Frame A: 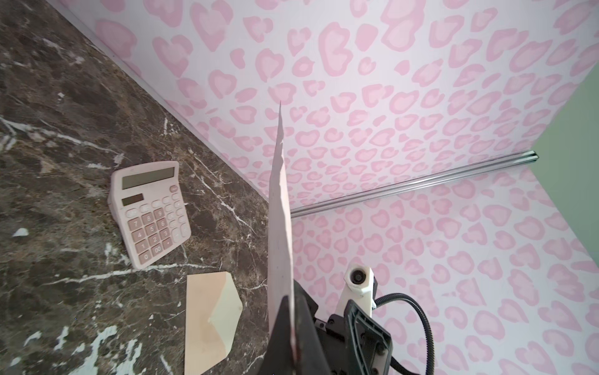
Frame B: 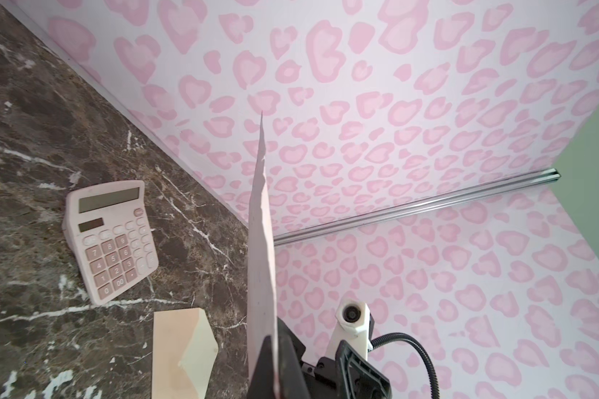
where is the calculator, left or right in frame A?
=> Left.
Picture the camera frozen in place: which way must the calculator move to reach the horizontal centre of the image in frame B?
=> Right.
